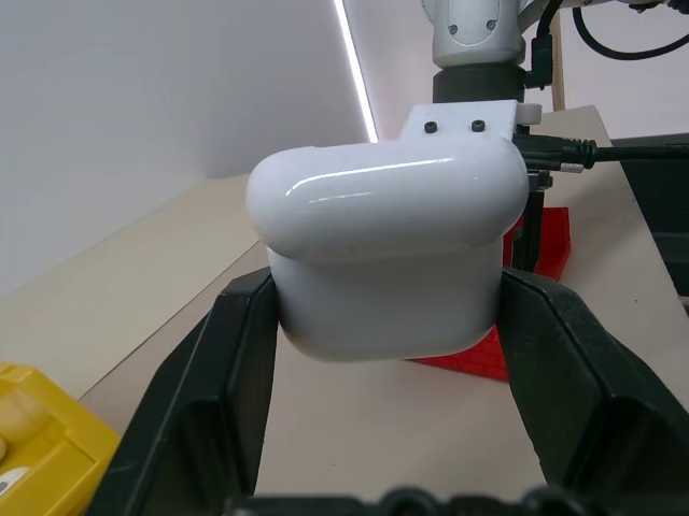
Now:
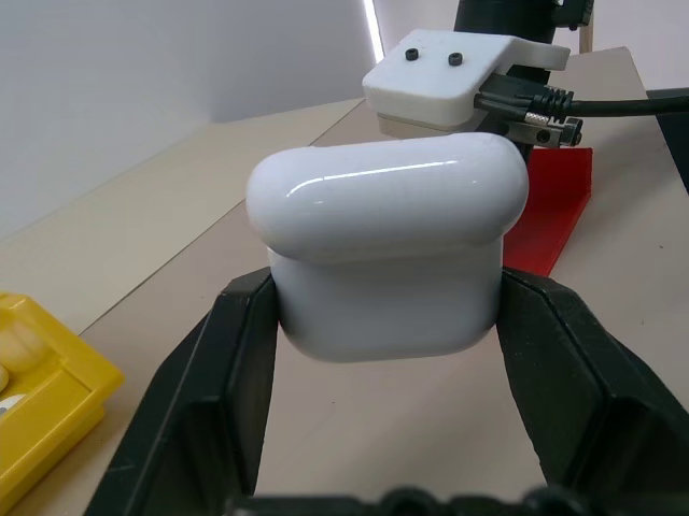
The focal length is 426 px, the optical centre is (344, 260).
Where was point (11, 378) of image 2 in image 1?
[9, 448]
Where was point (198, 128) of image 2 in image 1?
[193, 185]
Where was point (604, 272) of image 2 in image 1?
hidden
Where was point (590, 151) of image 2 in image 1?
[566, 209]
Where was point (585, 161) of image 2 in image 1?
[563, 219]
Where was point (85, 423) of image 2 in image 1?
[87, 494]
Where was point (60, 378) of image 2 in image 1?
[64, 450]
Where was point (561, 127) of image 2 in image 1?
moved
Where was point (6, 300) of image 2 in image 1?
[13, 372]
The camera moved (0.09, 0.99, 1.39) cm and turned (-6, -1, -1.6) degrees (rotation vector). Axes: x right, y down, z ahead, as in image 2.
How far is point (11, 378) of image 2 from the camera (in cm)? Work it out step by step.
Same point in image 1: (9, 448)
Lens distortion: too large to triangulate
Depth ≈ 25.7 cm
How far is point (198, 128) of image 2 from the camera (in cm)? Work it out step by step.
Same point in image 1: (193, 185)
Lens distortion: small
Corrected for the turn = (193, 185) rotated by (6, 1, 1.6) degrees = (201, 134)
Disparity in y = 134 - 128 = 6 px, too small to triangulate
Depth ≈ 88.9 cm
